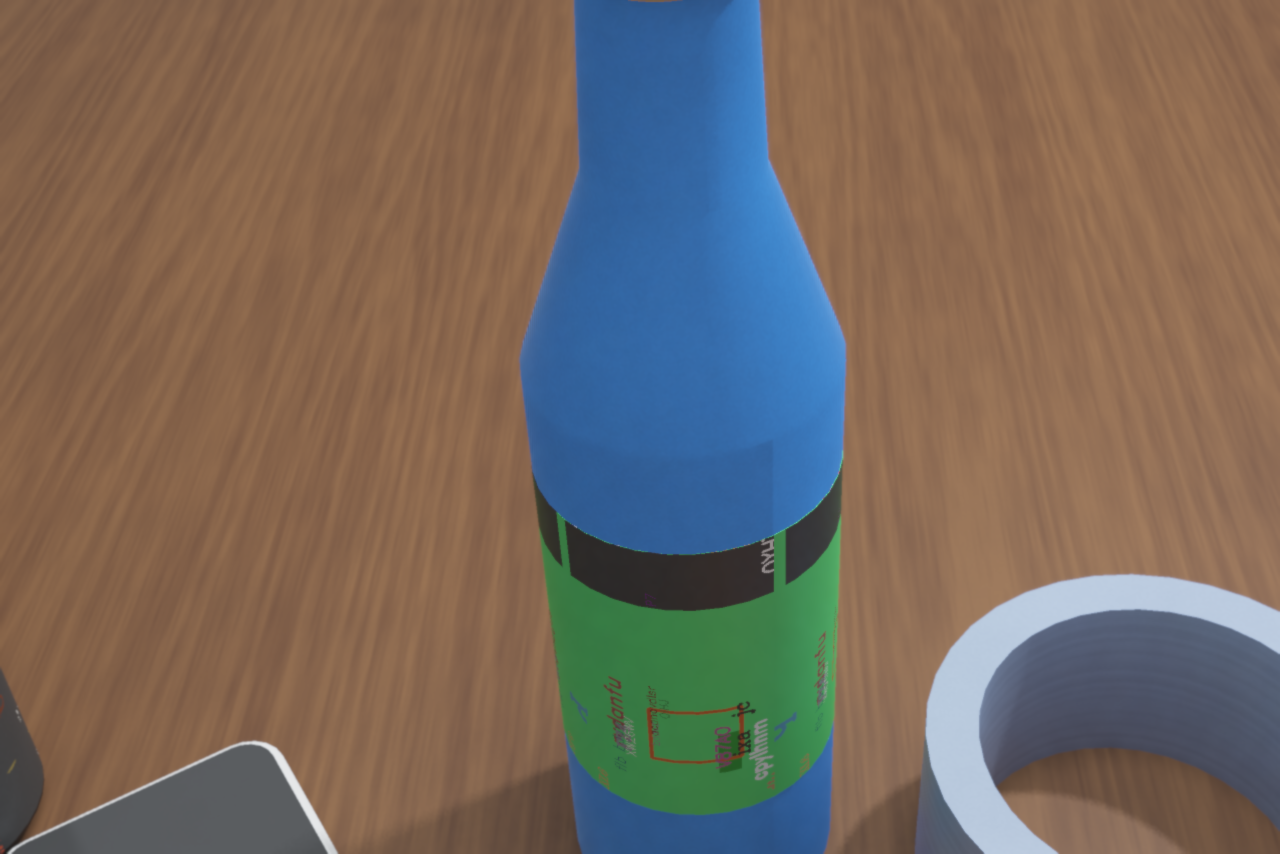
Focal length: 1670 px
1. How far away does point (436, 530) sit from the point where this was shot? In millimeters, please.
476 millimetres.
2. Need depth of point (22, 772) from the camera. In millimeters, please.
393 millimetres.
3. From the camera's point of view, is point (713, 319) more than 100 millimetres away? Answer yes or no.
Yes.
